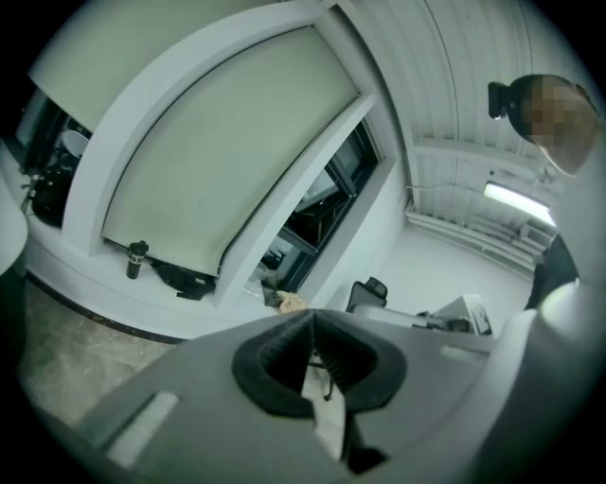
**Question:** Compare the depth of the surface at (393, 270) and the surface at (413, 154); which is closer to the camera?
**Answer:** surface at (413, 154)

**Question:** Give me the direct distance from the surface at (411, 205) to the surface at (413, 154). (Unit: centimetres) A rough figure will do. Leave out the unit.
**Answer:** 102

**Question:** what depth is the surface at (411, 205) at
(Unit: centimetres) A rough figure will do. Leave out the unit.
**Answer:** 203

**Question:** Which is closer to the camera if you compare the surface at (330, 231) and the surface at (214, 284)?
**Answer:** surface at (214, 284)

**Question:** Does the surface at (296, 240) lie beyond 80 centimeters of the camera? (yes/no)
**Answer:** Yes.

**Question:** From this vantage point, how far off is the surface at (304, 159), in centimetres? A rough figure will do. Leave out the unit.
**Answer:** 83

